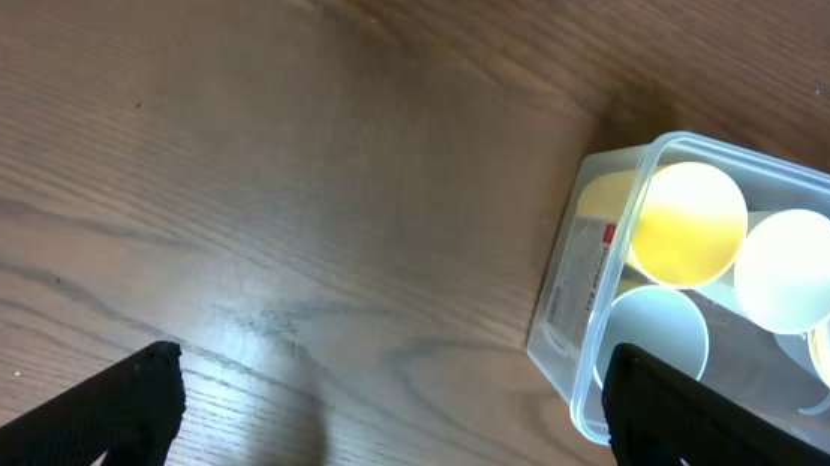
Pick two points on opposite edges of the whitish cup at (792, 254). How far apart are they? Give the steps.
True span: about 7.6 cm
Edge pixels: (792, 210), (792, 333)
Apparent span = 333 - 210 = 123 px
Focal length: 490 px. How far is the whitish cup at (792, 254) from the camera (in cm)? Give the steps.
Depth = focal length * true span / apparent span = 490 * 7.6 / 123 = 30.3 cm
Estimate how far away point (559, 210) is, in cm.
37.1
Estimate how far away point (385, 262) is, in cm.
35.5
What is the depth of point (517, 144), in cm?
36.3
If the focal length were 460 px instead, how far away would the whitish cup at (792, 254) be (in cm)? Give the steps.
Depth = focal length * true span / apparent span = 460 * 7.6 / 123 = 28.4 cm
